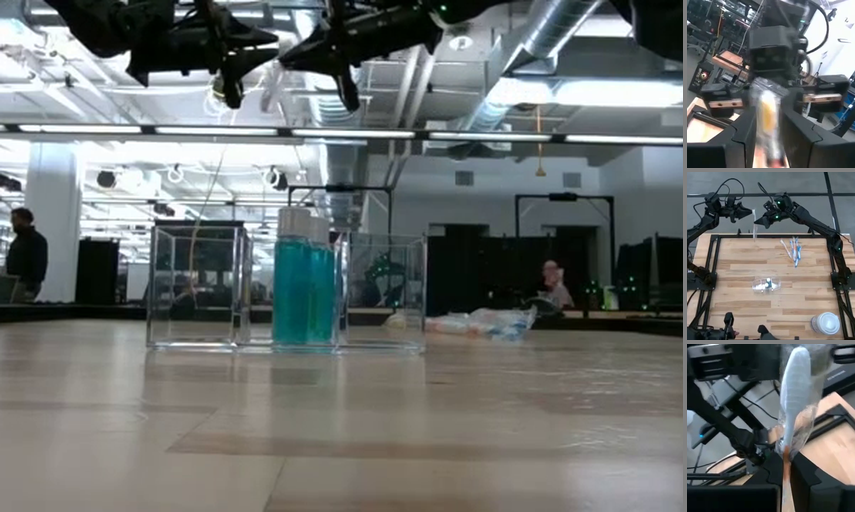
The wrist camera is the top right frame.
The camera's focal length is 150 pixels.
**Question:** How far off is the wrapped toothbrush at x=768, y=117 from the hand's fingertips? I need it in centimeters. Leave out the unit.
**Answer:** 0.5

